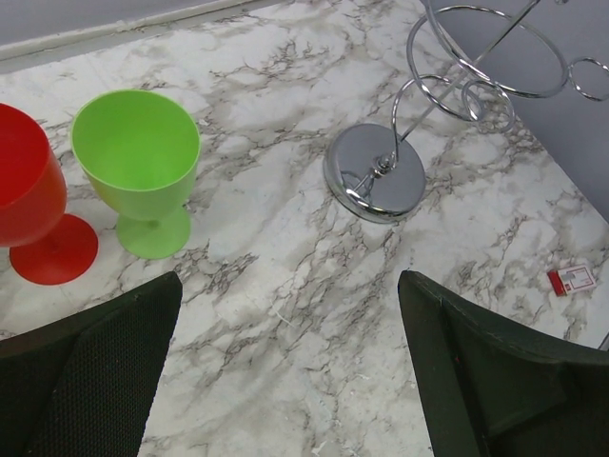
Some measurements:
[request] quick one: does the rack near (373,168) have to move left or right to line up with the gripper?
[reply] Left.
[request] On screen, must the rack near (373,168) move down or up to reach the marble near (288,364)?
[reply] Down.
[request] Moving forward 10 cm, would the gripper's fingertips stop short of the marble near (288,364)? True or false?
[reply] False.
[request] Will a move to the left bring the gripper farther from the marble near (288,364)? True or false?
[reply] False.
